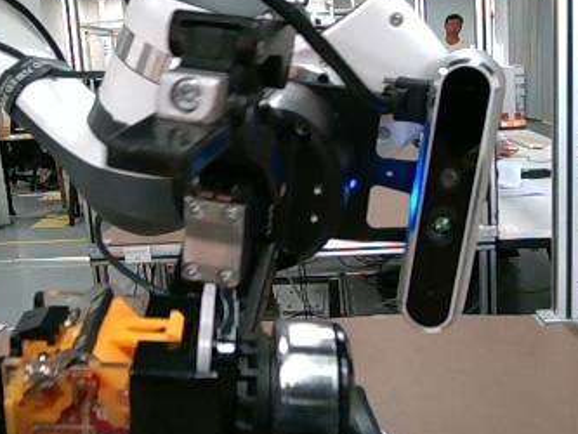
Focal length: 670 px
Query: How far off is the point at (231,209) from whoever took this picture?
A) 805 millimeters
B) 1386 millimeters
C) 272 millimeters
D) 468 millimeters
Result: C
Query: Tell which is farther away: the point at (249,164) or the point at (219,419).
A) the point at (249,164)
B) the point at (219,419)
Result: A
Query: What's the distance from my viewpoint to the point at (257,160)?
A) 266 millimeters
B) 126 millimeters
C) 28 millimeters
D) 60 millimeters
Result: A
